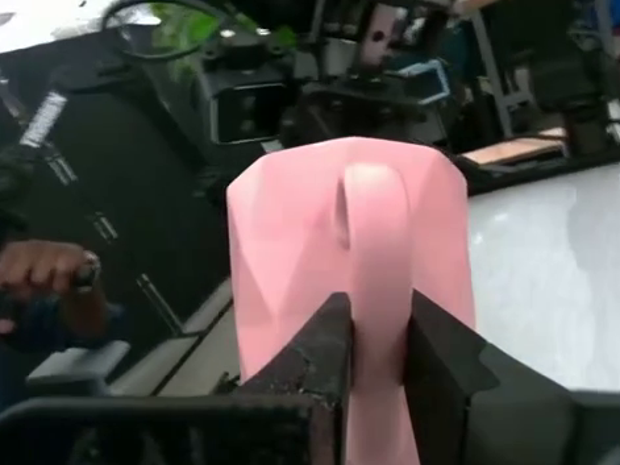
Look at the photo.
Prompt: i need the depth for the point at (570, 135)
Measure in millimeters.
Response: 539 millimeters.

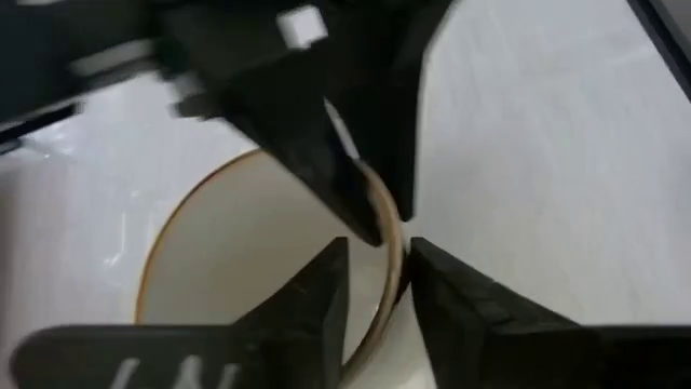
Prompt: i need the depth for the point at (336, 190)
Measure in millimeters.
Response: 109 millimeters.

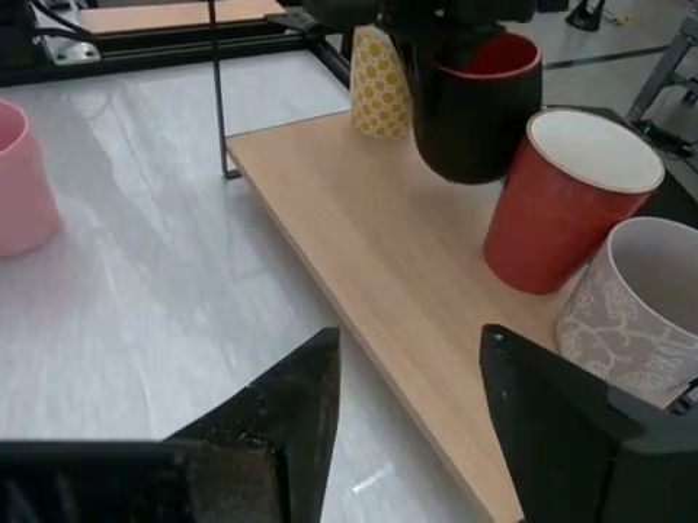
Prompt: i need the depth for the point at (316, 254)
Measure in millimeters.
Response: 370 millimeters.

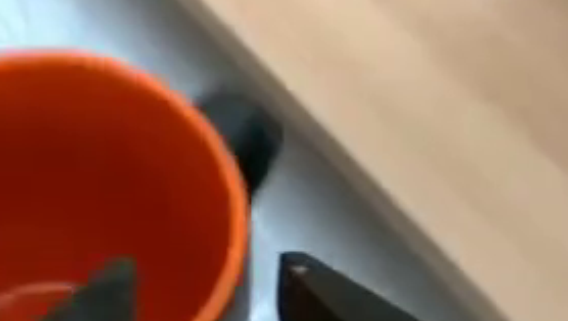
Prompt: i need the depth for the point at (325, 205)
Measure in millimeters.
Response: 264 millimeters.

